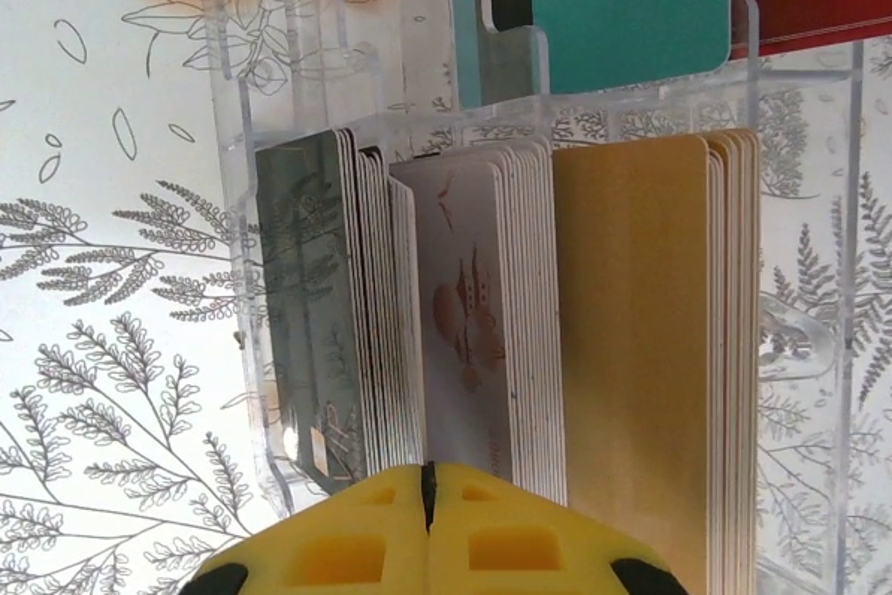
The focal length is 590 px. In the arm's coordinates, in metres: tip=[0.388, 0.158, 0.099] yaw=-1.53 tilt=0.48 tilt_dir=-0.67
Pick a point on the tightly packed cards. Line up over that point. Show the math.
Tightly packed cards: pixel (475, 331)
Going straight down, the gripper lands at: (397, 456)
Offset right in the picture ≈ 0.014 m
Offset up in the picture ≈ 0.023 m
Picture right, in the arm's axes = (cos(yaw), sin(yaw)) = (cos(-1.53), sin(-1.53)) = (0.041, -0.999)
Picture up, in the arm's axes = (-sin(yaw), cos(yaw)) = (0.999, 0.041)
Move = offset right × picture right + offset up × picture up = 0.014 × (0.041, -0.999) + 0.023 × (0.999, 0.041) = (0.024, -0.013) m
Target = tip + move = (0.388, 0.158) + (0.024, -0.013) = (0.412, 0.145) m
Distance to move = √(0.024² + (-0.013)²) = 0.027 m
Lined up before the move (within 0.02 m)? 0.027 ≥ 0.02, so no
